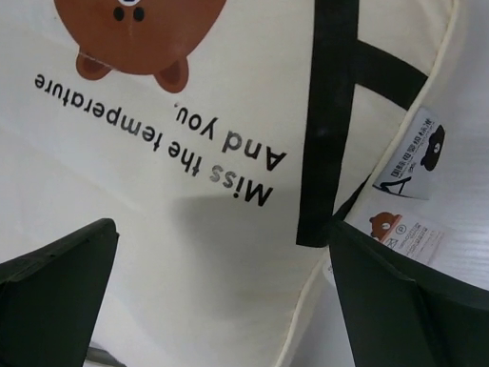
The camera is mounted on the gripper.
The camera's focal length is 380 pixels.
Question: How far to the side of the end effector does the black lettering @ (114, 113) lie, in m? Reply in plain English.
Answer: Compared with the fingertips, the black lettering @ (114, 113) sits off to the side by 0.053 meters to the left.

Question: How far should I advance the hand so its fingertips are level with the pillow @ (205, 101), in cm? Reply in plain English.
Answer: The along-axis distance from the fingertips to the pillow @ (205, 101) works out to 4.5 centimeters.

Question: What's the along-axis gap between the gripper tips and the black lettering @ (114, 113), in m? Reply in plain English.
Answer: For the fingertips to be even with the black lettering @ (114, 113), the arm must advance 0.059 meters.

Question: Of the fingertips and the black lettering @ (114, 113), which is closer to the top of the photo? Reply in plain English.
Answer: The black lettering @ (114, 113) is nearer the top of the photo than the fingertips.

